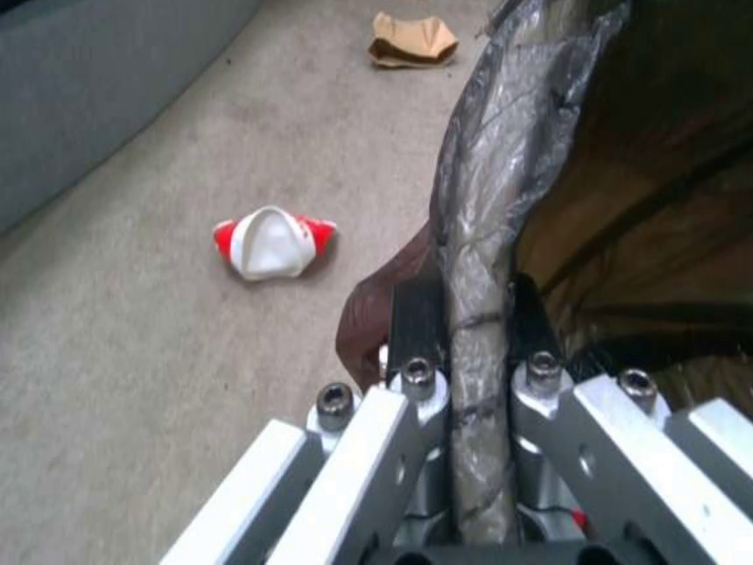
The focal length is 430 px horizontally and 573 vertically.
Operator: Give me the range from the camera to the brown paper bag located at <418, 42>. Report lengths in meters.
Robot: 0.975 meters
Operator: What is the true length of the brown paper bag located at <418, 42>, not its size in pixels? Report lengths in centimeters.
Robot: 18.9 centimeters
